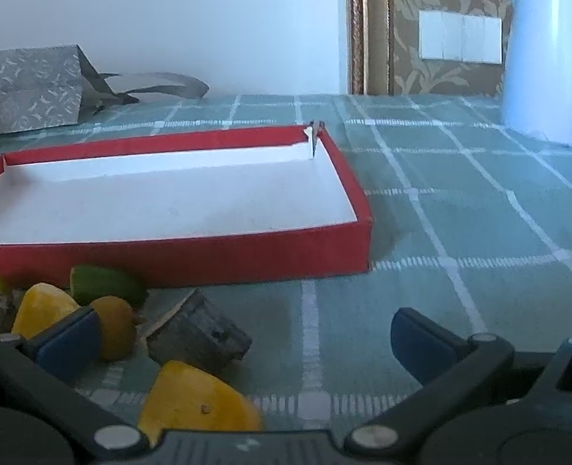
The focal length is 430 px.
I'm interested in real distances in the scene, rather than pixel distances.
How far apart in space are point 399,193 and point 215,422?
0.267 m

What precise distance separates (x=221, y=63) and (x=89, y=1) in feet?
1.016

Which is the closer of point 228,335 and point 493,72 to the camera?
point 228,335

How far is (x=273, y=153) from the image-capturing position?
408 millimetres

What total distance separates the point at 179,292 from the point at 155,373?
0.202ft

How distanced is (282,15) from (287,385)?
2.509ft

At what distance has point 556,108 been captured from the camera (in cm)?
46.9

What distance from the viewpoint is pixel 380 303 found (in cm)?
23.4

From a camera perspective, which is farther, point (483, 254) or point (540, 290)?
point (483, 254)

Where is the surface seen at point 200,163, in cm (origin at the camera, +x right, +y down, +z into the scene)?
(-7.9, -6.4, 40.2)

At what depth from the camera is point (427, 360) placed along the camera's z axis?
110 millimetres

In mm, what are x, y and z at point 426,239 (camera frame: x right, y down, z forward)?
(96, 6, 292)

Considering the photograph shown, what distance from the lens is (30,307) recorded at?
161 millimetres

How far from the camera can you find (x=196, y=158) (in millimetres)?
401

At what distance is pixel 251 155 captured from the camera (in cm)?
40.7

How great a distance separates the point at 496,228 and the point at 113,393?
0.274 m

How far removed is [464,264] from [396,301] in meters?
0.062

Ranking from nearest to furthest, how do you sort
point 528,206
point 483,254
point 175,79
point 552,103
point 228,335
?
point 228,335 → point 483,254 → point 528,206 → point 552,103 → point 175,79

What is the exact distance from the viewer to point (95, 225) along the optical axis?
309mm

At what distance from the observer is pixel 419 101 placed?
647 mm

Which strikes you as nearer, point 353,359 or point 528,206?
point 353,359

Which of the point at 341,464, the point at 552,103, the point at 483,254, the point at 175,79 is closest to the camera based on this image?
the point at 341,464

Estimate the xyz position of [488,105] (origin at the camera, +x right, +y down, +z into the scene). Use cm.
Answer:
(33.0, -19.7, 63.7)
